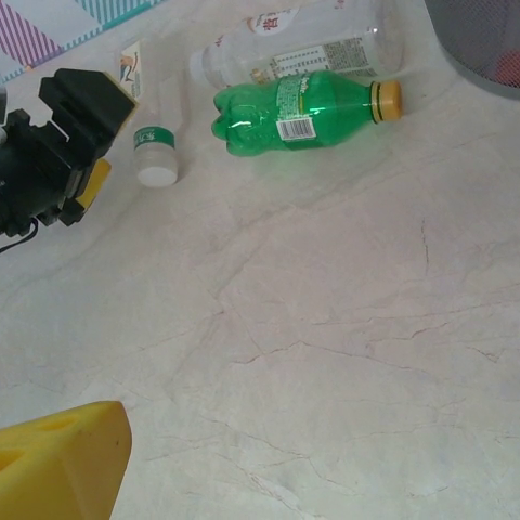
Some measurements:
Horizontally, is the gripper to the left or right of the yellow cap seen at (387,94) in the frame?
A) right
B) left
B

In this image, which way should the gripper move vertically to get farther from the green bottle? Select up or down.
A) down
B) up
A

